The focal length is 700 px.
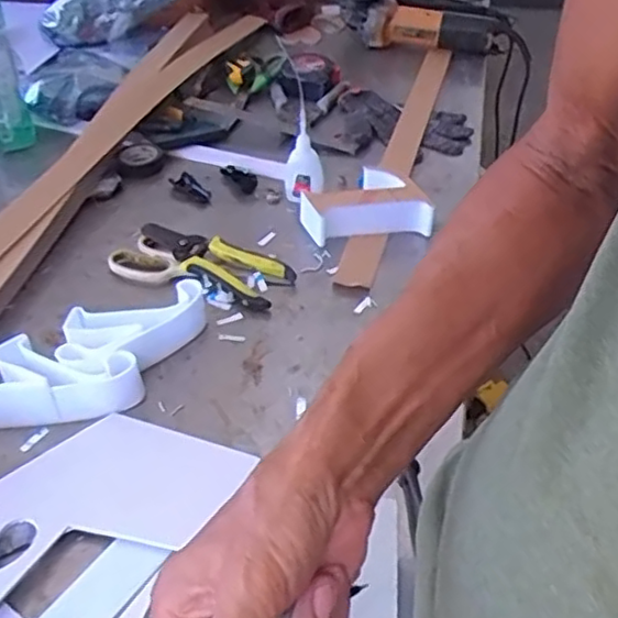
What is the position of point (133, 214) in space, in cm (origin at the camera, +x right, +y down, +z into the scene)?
(-20.2, -10.9, 79.6)

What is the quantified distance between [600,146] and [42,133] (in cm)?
77.6

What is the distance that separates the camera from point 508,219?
0.375 meters

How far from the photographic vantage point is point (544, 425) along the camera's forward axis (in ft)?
0.866

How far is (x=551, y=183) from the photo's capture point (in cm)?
38.0

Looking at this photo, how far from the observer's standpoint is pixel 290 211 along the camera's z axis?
2.611 feet

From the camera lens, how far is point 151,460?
53.7cm

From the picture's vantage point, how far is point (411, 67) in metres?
1.157

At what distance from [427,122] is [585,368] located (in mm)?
748

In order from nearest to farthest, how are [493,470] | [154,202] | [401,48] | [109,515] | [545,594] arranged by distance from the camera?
[545,594], [493,470], [109,515], [154,202], [401,48]

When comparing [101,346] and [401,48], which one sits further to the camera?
[401,48]

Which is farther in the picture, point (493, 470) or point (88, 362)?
point (88, 362)

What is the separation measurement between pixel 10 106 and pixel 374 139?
47.0 cm

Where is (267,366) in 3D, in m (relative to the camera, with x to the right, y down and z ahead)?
(-0.036, 0.050, 0.614)

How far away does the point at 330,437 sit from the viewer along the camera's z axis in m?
0.309

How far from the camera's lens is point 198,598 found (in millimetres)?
289

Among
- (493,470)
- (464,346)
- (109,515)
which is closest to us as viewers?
(493,470)

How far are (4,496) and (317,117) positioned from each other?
0.666m

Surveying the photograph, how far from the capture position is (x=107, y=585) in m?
0.463

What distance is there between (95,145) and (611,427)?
28.35 inches

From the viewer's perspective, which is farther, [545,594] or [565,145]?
[565,145]

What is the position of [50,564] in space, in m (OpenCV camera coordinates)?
(-0.174, 0.171, 0.474)

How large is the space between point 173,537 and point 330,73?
2.512ft
